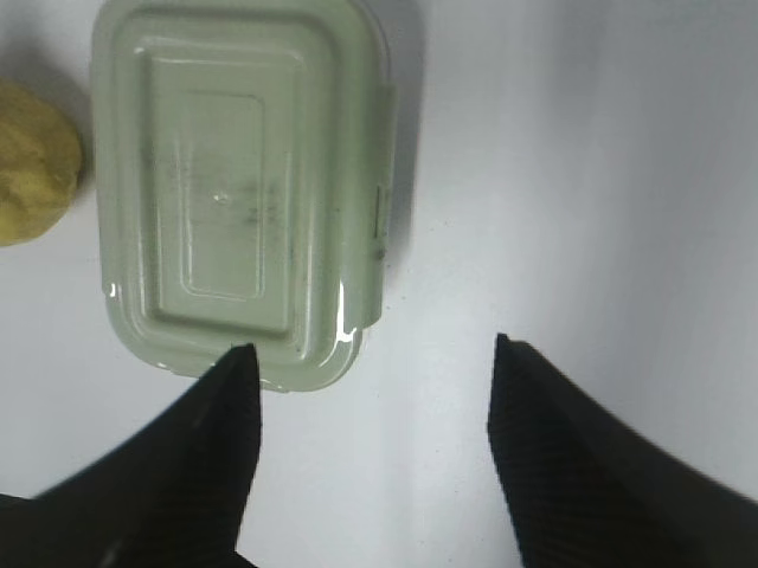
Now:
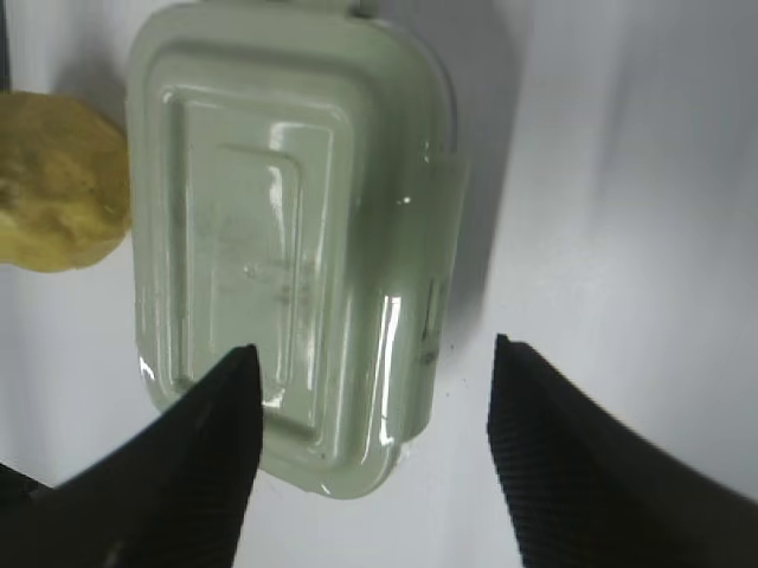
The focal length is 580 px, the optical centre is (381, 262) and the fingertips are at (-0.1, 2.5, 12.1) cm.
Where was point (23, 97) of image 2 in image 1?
out of view
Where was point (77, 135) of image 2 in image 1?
[22, 110]
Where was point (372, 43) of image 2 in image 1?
out of view
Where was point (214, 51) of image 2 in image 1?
[181, 9]
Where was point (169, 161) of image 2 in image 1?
[140, 111]
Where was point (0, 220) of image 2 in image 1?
out of view
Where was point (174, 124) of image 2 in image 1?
[143, 78]
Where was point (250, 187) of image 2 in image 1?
[217, 125]
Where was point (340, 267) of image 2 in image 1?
[303, 185]
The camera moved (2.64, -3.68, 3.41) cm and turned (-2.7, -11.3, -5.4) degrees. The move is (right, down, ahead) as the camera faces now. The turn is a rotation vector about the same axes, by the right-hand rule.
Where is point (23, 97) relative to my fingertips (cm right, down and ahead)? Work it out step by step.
Same point in image 1: out of view, so can't triangulate
Estimated depth ≈ 23.6 cm
Right of the camera ≈ -14.4 cm
Down from the camera ≈ -6.7 cm
From the fingertips = (right, down, depth) - fingertips = (-14.4, -6.7, 23.6) - (-0.1, 2.5, 12.1) = (-14.3, -9.2, 11.5) cm
Would closing now pinch that exact spot? no
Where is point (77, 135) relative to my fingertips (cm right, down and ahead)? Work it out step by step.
Same point in image 1: (22, 110)
Lens distortion: small
Without the rotation = (22, 110) rotated by (2.7, 11.3, 5.4) degrees = (176, 70)
Disparity in x = 176 - 77 = 99 px
Pixels from centre = 176 - 381 = -205 px
Depth = (focal length * move right - pixels from centre * move ahead) / disparity = (580 * 2.64 - (-205) * 3.41) / 99 = (1531.2 - (-699.05)) / 99 = 2230.25 / 99 = 22.5 cm
Right of the camera = (x - centre x) * depth / focal length = (77 - 381) * 22.5 / 580 = -11.8 cm
Down from the camera = (y - centre y) * depth / focal length = (135 - 262) * 22.5 / 580 = -4.9 cm
From the fingertips = (right, down, depth) - fingertips = (-11.8, -4.9, 22.5) - (-0.1, 2.5, 12.1) = (-11.7, -7.4, 10.4) cm
Would closing now pinch that exact spot? no
